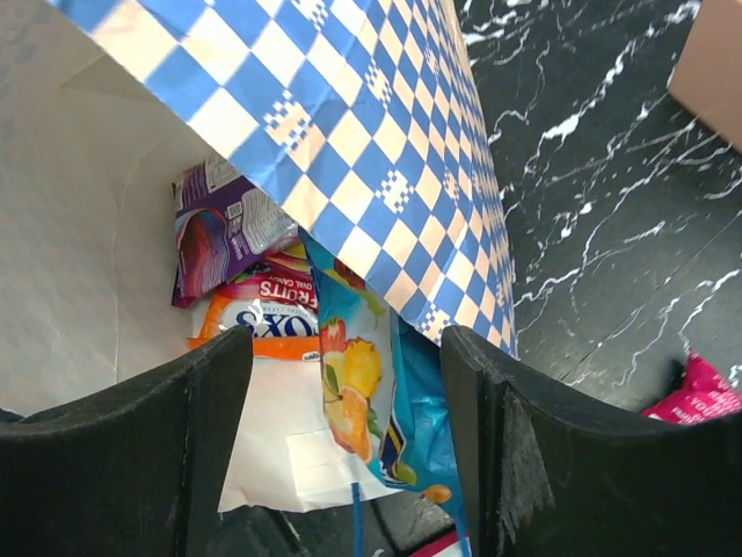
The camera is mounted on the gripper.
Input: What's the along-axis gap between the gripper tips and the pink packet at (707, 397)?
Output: Approx. 1.4 cm
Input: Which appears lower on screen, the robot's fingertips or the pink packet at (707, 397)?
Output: The pink packet at (707, 397)
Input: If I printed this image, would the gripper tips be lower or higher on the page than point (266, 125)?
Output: Lower
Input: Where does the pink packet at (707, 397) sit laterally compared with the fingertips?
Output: 17.5 cm to the right
